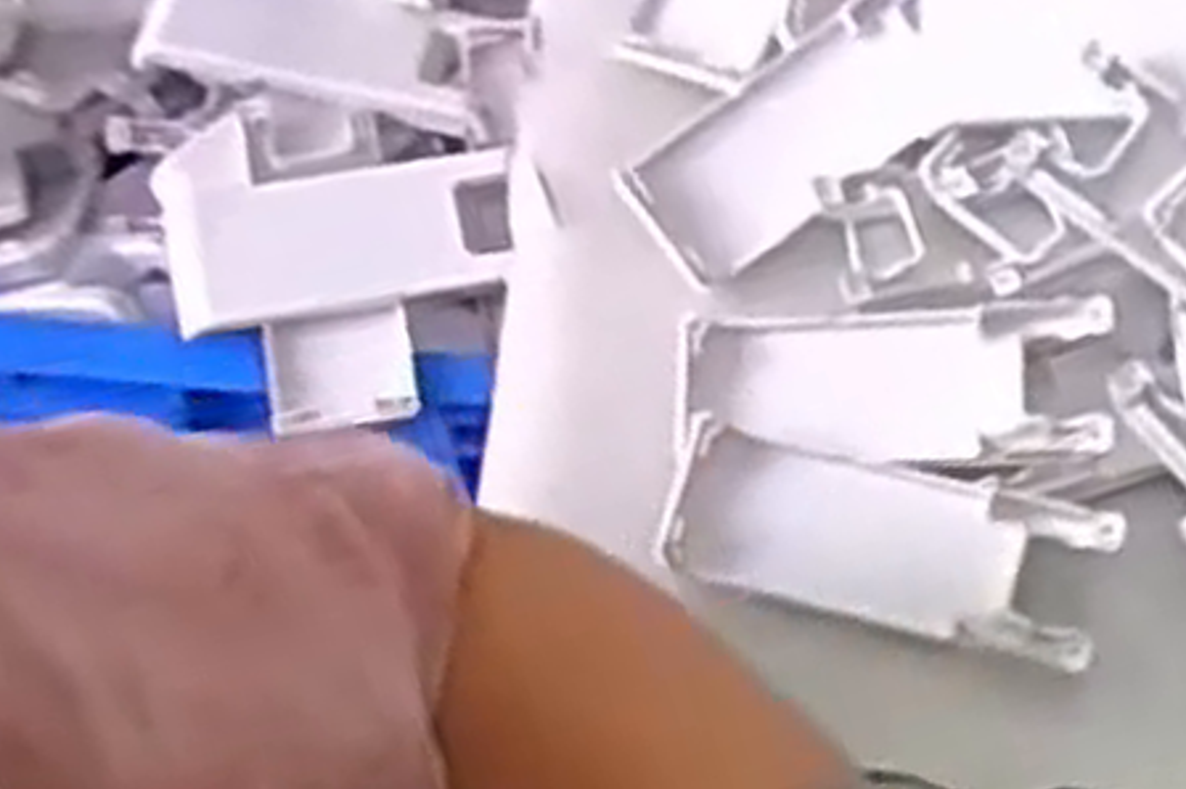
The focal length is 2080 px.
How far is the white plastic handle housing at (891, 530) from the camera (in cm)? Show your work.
Opposite edges: (660, 535), (1093, 645)
True size ≈ 10.6 cm
Apparent size = √((1093 − 660)² + (645 − 535)²) = 447 px
Distance = focal length × true size / apparent size = 2080 × 10.6 / 447 = 49.3 cm
